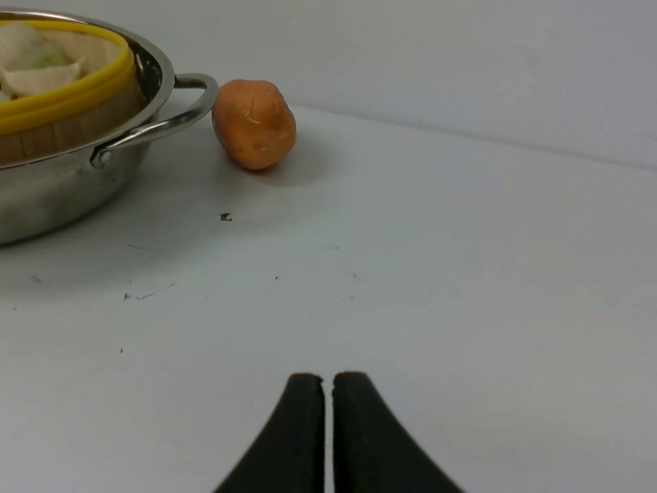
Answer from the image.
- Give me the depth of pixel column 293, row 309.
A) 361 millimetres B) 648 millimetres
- A
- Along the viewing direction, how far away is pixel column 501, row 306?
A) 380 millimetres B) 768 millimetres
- A
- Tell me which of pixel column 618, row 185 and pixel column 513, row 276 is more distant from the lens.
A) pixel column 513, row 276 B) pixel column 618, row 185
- B
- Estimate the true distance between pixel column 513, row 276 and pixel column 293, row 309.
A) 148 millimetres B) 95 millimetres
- A
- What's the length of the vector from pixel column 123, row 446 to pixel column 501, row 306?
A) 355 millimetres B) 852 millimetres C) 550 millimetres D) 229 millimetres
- D
